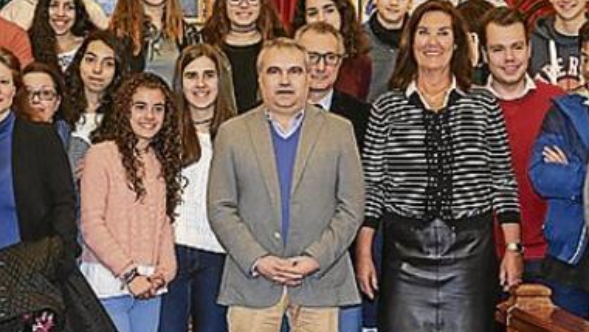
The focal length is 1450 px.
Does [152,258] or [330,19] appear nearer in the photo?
[152,258]

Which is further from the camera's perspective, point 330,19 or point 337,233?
point 330,19

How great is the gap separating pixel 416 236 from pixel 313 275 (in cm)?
37

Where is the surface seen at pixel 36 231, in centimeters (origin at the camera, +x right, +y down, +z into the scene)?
(-80, 20, 444)

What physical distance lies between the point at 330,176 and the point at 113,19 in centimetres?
121

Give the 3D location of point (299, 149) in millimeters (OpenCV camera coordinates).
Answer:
(17, -52, 4617)

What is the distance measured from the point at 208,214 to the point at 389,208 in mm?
604

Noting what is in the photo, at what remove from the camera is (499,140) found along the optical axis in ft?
15.6

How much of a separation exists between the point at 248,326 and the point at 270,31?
1.21 meters

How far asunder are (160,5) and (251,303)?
1327 millimetres

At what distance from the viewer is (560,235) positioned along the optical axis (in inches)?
189

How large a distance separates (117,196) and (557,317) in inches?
59.1

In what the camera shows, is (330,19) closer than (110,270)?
No

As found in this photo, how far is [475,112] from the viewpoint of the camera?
15.5 feet

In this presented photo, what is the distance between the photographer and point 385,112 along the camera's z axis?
4788mm

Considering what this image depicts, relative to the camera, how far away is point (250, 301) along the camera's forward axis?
456 cm

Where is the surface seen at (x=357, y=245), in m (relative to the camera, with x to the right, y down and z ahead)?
(0.21, 0.27, 4.91)

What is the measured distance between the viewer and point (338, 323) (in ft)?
15.6

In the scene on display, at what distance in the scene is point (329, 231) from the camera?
15.0 ft

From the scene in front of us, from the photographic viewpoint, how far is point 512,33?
491 centimetres

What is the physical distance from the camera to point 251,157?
4582 millimetres
